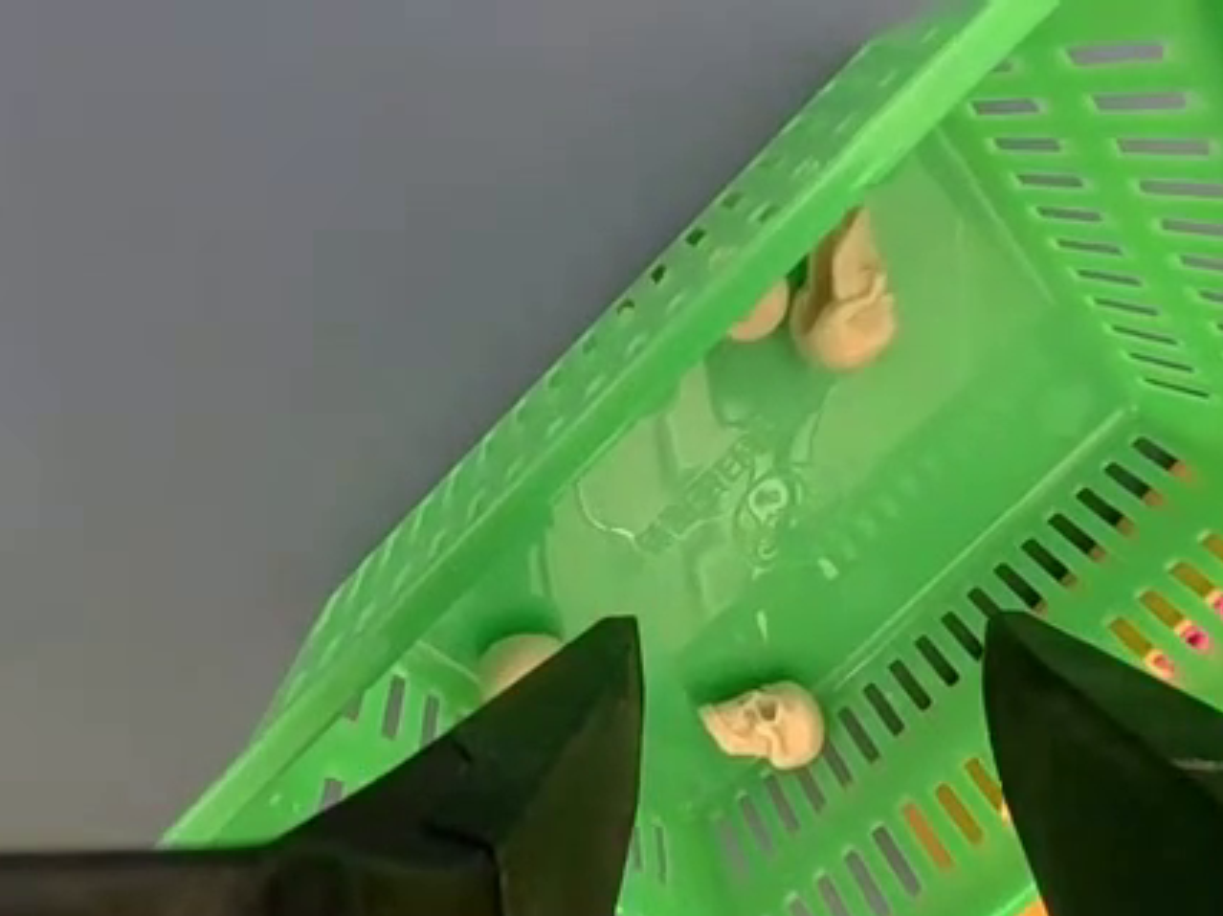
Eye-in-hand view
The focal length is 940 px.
Input: What does the cream skull at (767, 722) measure across? A rough figure will do.
Output: 2 centimetres
Input: In this picture, how far from the camera is the green tray at (1138, 455)?
A. 9 centimetres B. 17 centimetres C. 34 centimetres
Output: B
